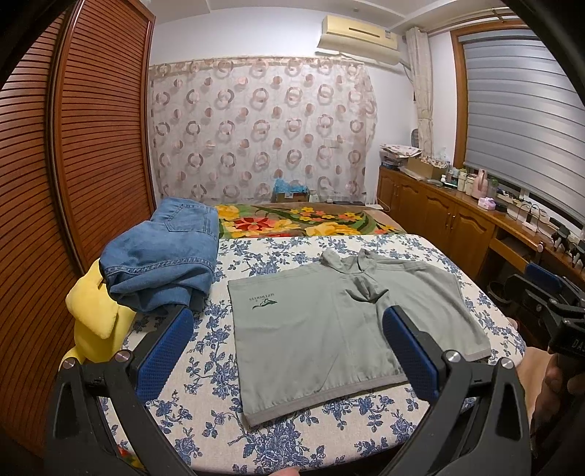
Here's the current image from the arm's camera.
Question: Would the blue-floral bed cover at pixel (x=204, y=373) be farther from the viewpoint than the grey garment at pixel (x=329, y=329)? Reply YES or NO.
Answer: NO

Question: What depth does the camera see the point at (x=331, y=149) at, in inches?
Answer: 79.3

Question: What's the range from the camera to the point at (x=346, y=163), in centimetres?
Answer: 207.0

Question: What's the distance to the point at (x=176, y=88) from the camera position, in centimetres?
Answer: 153.8

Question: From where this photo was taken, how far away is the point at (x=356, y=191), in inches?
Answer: 86.5

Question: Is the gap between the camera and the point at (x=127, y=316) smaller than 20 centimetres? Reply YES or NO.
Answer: NO

